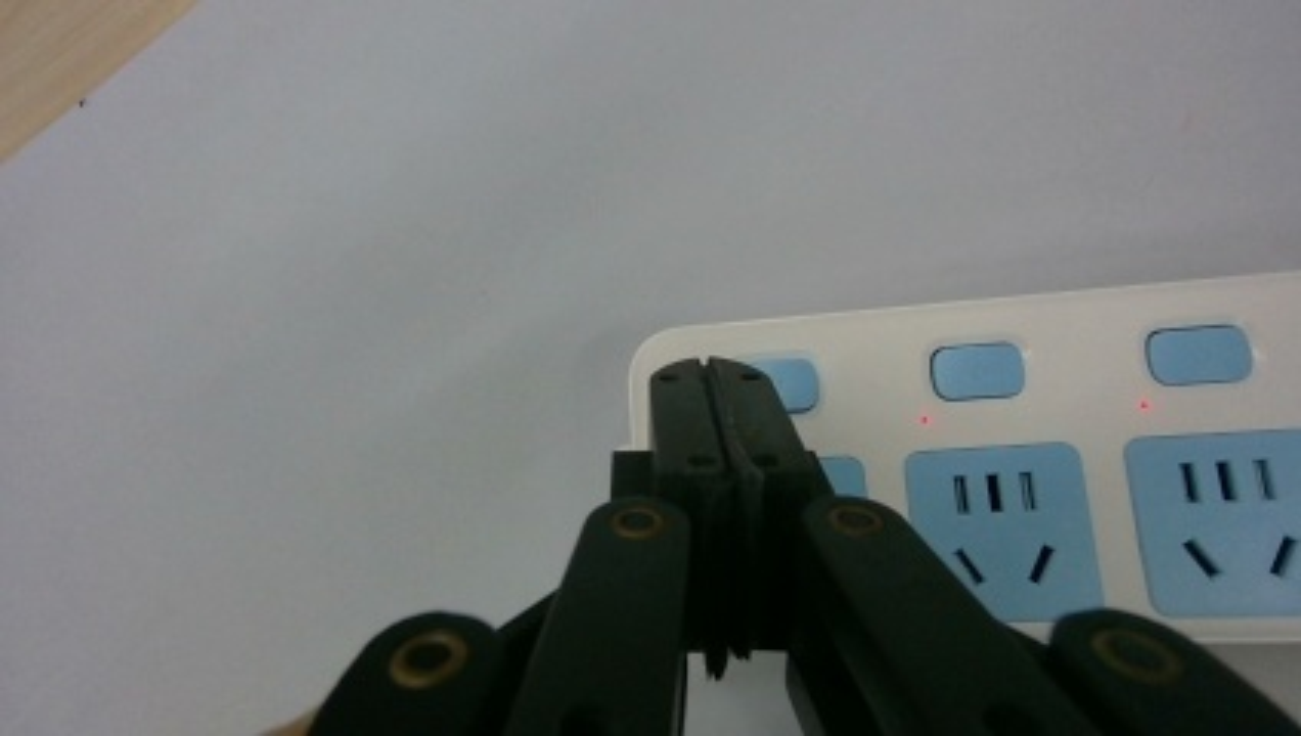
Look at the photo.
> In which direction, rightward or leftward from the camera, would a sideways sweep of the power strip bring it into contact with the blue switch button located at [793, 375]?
Leftward.
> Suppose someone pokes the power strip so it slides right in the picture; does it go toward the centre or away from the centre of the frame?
Away from the centre.
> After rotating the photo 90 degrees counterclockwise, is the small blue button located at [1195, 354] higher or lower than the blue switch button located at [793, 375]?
Higher.
